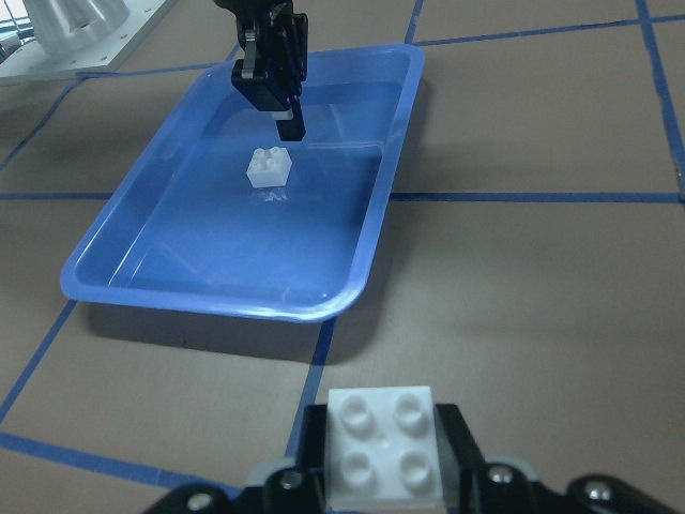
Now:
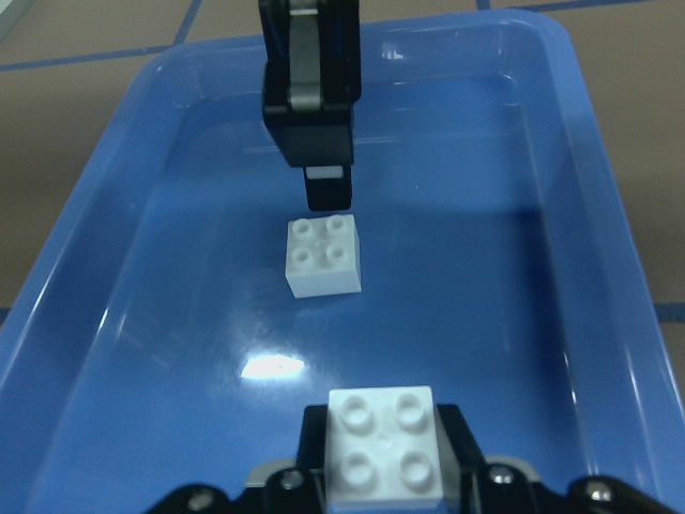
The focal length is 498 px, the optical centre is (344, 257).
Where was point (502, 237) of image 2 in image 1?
[361, 162]
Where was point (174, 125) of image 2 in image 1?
[215, 108]
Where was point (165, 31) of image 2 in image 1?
[221, 54]
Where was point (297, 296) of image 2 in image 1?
[254, 187]
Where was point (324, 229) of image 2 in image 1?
[269, 153]
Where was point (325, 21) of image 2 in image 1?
moved
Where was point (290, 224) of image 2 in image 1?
[254, 150]
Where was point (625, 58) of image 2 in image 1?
[470, 70]
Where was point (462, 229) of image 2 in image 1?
[344, 158]
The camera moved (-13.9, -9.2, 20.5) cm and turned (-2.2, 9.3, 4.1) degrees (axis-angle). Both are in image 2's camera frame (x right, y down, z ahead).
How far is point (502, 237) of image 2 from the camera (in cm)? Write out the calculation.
Same point in image 1: (361, 162)
Lens distortion: small
Corrected for the turn = (361, 162) rotated by (2.2, -9.3, -4.1) degrees = (272, 143)
Parallax in x = 272 - 502 = -230 px
Pixels from centre = 272 - 344 = -72 px
Depth = (focal length * move right - pixels from centre * move ahead) / parallax = (498 * (-13.9) - (-72) * 20.5) / (-230) = (-6922.2 - (-1476)) / (-230) = -5446.2 / (-230) = 23.7 cm
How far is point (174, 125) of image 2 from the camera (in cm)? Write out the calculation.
Same point in image 1: (215, 108)
Lens distortion: small
Corrected for the turn = (215, 108) rotated by (2.2, -9.3, -4.1) degrees = (110, 91)
Parallax in x = 110 - 174 = -64 px
Pixels from centre = 110 - 344 = -234 px
Depth = (focal length * move right - pixels from centre * move ahead) / parallax = (498 * (-13.9) - (-234) * 20.5) / (-64) = (-6922.2 - (-4797)) / (-64) = -2125.2 / (-64) = 33.2 cm
